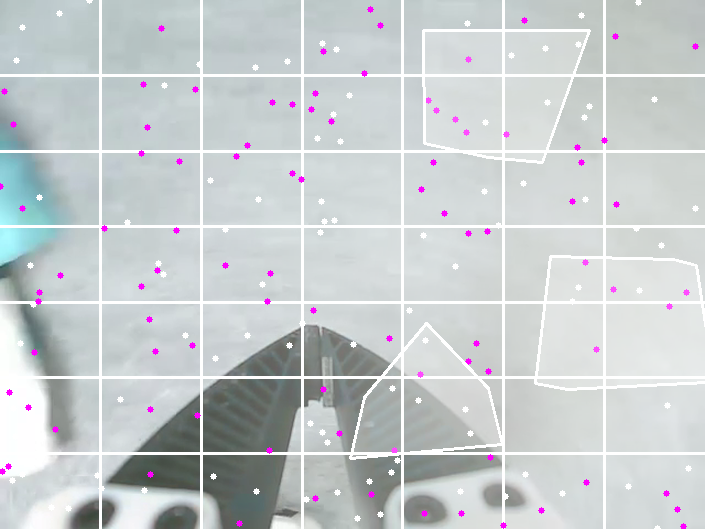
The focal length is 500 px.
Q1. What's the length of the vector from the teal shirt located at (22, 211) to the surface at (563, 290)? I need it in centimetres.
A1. 21.6 centimeters

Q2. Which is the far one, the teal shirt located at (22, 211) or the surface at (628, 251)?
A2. the surface at (628, 251)

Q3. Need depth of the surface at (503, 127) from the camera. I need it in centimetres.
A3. 18.5 centimeters

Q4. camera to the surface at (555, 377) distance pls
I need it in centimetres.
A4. 24.1 centimeters

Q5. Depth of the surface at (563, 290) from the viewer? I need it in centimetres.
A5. 21.8 centimeters

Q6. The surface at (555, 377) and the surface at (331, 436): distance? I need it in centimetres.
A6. 11.4 centimeters

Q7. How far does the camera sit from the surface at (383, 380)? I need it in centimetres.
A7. 10.6 centimeters

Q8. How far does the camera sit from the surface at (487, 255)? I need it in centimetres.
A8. 20.9 centimeters

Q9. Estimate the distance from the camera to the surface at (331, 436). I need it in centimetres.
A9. 25.7 centimeters

